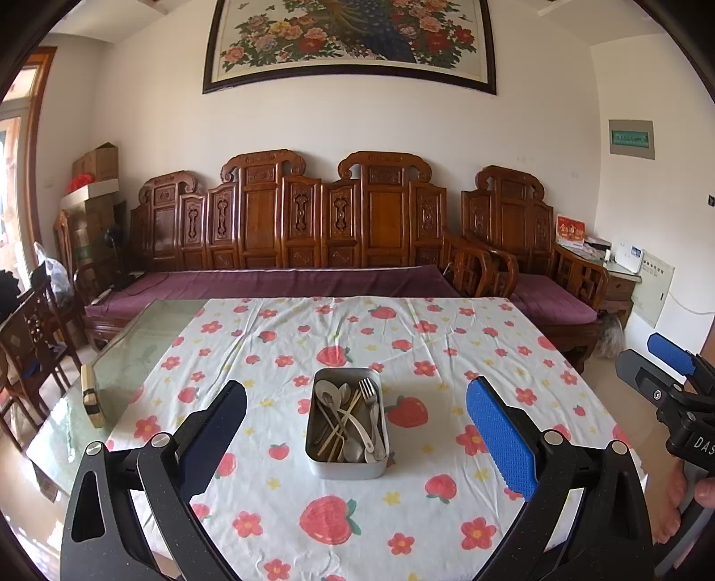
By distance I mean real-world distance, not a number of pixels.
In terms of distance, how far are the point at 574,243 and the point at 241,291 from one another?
2.085 meters

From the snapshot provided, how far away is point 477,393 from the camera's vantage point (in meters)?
0.103

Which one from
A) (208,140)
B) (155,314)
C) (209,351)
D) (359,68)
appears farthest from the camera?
(208,140)

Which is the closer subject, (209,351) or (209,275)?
(209,351)

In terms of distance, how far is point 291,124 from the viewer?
50.90 inches

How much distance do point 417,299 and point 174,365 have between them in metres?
0.759

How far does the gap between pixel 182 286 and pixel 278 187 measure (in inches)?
29.76

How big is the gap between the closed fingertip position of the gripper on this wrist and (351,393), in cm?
41.4

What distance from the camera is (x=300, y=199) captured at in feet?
4.667

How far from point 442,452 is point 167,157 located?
2.052 metres

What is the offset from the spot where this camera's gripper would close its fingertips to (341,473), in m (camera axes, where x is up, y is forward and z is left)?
(-0.209, 0.212, 0.023)

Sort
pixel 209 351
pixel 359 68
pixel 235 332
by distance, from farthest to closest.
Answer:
pixel 359 68 → pixel 235 332 → pixel 209 351

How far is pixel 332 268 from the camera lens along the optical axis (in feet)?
4.834

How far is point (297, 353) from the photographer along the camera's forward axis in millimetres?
641

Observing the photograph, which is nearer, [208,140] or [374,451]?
[374,451]

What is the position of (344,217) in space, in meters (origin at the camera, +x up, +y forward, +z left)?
(0.474, 1.451, 0.068)

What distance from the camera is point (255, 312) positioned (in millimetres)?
808

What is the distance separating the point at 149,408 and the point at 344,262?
4.023ft

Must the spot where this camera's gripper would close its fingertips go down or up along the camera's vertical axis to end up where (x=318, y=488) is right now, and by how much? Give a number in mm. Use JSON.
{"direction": "down", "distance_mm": 238}

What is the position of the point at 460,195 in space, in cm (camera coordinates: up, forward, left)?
(63.9, 143.9, -60.7)

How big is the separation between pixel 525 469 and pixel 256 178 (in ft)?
5.407

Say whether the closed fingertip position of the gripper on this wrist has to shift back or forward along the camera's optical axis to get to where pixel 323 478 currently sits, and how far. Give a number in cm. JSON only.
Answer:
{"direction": "forward", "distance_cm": 22.4}

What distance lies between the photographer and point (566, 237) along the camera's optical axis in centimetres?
144.4

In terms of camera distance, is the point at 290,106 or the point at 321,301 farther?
the point at 290,106

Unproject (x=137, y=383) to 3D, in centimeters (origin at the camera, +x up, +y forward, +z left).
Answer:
(-19.0, 48.6, 53.0)

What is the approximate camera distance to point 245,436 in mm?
414

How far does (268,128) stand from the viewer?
4.244 ft
